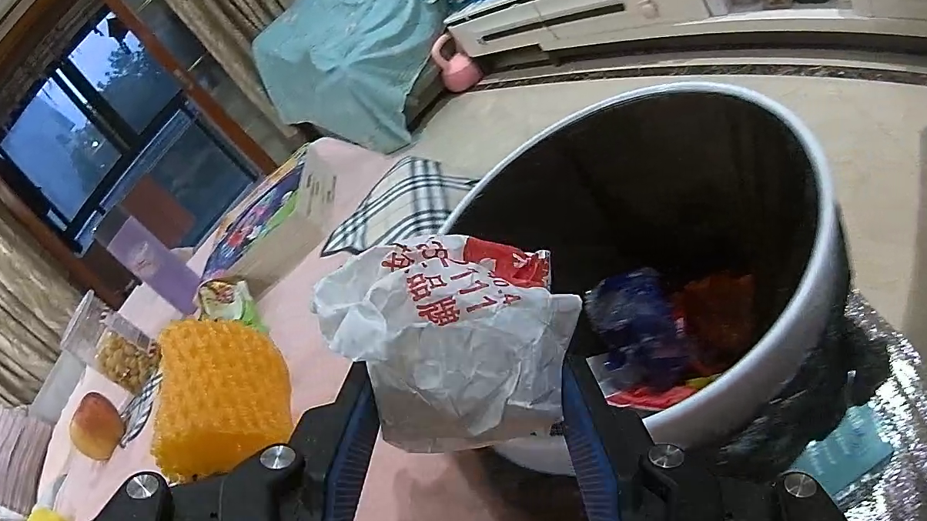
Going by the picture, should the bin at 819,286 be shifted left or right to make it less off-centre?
left
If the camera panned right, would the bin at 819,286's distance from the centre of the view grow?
no
